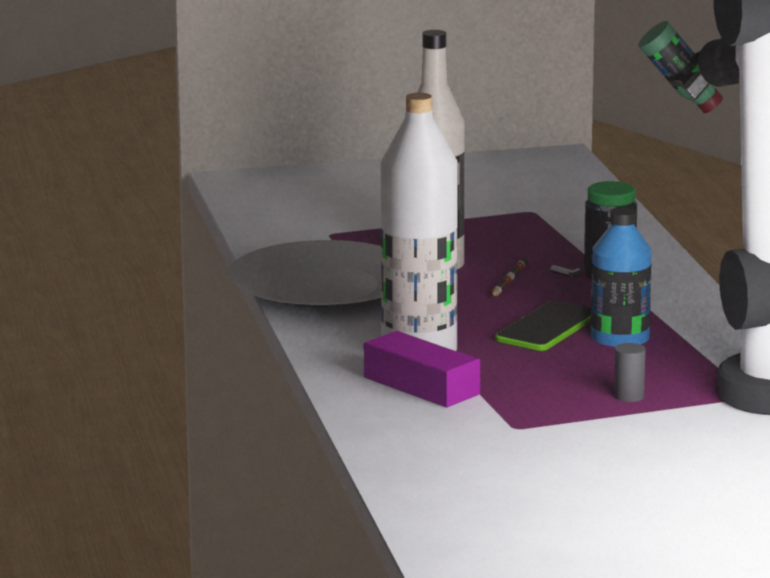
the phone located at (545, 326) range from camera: 3.58 m.
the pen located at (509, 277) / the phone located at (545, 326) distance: 0.17 m.
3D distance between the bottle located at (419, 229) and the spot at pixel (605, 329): 0.27 m.
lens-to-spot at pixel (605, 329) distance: 3.53 m.
